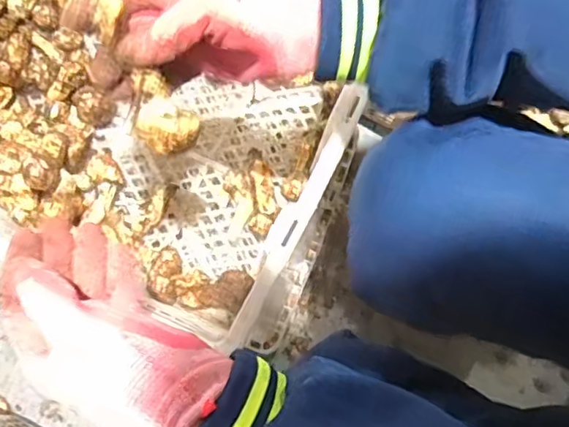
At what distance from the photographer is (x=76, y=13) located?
0.338 metres

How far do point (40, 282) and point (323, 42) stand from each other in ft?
0.706

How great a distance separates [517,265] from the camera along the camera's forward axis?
342mm

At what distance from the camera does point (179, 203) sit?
24.66 inches

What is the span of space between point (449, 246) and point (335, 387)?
13.3 centimetres

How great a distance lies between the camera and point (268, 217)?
0.590 m

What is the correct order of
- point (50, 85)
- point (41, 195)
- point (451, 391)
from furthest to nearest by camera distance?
point (50, 85)
point (41, 195)
point (451, 391)

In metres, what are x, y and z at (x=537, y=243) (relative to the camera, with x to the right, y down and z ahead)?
(0.150, 0.018, 0.339)

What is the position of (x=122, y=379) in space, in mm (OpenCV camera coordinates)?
(-75, 77, 264)

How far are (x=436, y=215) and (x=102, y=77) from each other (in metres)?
0.221

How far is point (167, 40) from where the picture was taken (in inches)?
13.25

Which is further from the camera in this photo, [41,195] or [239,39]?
[41,195]

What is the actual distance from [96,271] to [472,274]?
22.8 centimetres

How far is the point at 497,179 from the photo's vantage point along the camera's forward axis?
0.346 metres

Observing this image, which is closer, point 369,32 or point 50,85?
point 369,32

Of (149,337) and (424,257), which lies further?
(424,257)

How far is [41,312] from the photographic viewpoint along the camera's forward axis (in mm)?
283

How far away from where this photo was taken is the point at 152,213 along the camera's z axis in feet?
1.978

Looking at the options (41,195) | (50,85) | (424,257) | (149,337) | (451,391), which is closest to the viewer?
(149,337)

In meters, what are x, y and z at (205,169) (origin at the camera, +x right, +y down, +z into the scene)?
(-0.088, -0.048, 0.633)

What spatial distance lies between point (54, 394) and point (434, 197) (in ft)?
0.778

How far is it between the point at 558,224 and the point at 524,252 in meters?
0.025

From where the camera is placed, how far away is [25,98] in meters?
0.652
